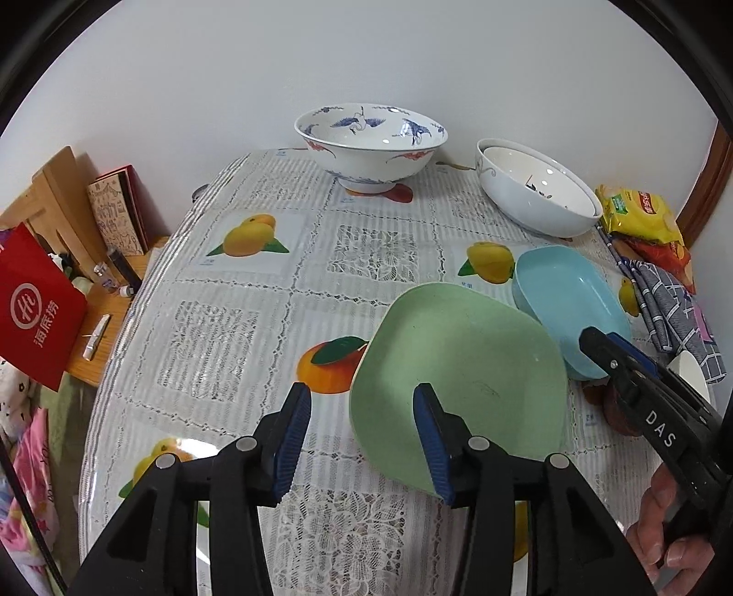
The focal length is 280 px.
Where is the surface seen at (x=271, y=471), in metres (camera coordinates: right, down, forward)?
(-0.026, 0.043, 0.069)

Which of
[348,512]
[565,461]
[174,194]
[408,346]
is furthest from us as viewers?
[174,194]

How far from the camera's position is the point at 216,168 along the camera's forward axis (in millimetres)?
415

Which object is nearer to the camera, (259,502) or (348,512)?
(259,502)

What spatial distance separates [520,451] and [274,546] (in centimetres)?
17.1

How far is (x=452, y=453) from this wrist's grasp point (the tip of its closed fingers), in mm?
63

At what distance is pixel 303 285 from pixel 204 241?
136 millimetres

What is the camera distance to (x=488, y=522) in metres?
0.047

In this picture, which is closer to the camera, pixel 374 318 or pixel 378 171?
pixel 374 318

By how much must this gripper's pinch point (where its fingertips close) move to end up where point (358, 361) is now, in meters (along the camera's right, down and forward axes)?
(-0.002, -0.004, 0.070)

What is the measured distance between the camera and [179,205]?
47.6cm

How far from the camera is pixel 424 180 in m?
0.348

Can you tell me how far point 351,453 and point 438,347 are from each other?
0.094 meters

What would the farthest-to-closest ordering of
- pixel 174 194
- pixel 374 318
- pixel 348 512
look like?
pixel 174 194, pixel 374 318, pixel 348 512

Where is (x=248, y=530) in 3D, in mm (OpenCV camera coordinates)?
(-25, 47, 46)

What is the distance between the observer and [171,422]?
0.537ft

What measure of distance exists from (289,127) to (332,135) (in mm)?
96

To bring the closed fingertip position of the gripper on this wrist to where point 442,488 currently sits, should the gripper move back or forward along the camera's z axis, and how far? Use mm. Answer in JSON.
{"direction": "back", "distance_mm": 59}

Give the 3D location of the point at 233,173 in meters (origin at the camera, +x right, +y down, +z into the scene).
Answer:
(-0.188, -0.214, 0.344)

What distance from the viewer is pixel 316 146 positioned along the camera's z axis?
0.244 m

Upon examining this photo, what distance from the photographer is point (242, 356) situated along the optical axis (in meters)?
0.197

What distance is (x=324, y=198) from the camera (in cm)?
30.7

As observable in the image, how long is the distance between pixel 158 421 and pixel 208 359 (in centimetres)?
6.6

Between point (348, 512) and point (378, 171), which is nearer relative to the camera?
point (348, 512)

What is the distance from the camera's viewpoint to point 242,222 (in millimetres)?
279

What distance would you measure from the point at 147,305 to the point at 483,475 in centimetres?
29.2

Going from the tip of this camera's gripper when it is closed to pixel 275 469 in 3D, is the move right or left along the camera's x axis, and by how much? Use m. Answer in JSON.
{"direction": "left", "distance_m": 0.024}
